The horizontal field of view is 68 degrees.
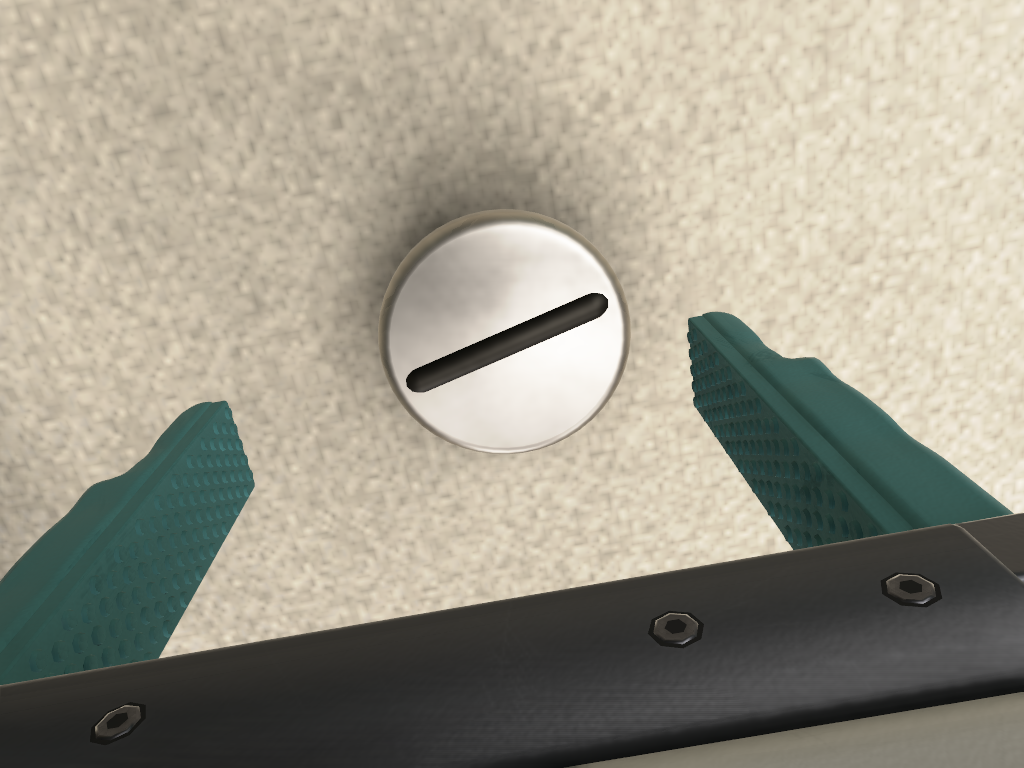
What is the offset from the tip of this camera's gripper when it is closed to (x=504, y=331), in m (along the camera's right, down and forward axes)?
(0.009, -0.020, 0.038)

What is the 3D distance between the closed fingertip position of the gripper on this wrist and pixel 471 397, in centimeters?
4.5

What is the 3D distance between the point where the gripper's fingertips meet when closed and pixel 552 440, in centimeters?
5.9

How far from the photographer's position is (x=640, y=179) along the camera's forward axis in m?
0.249

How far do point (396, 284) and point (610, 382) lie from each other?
0.231ft

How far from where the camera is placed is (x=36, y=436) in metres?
0.271

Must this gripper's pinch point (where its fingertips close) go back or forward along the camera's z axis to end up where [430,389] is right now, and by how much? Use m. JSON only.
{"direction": "forward", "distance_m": 0.044}

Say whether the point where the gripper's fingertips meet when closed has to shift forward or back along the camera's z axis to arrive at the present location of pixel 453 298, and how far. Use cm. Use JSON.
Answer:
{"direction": "forward", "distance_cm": 3.4}

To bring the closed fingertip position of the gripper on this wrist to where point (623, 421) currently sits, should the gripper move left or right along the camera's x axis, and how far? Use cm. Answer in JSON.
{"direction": "right", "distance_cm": 5.3}

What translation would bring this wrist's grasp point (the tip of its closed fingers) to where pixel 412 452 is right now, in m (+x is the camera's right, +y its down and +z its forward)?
(-0.025, 0.021, 0.095)

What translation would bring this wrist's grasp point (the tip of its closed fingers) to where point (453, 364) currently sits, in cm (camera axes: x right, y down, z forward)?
(-0.6, -1.1, 3.9)

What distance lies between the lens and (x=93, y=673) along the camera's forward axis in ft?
0.247

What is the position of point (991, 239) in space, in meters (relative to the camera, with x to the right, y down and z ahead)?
(0.165, -0.050, 0.262)

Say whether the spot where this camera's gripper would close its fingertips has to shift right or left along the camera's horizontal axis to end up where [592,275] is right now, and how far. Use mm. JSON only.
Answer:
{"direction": "right", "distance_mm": 35}

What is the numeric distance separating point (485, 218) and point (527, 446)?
2.81 inches

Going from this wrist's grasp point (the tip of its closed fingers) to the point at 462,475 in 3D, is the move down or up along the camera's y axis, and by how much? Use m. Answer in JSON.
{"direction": "down", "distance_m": 0.030}

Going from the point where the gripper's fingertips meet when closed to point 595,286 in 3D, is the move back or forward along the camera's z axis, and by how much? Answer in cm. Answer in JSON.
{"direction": "forward", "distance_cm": 3.5}

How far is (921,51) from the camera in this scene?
0.239 m

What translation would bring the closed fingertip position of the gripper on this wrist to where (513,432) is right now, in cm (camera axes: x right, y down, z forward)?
(1.2, 1.0, 5.0)

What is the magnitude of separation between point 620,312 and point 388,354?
0.069 meters
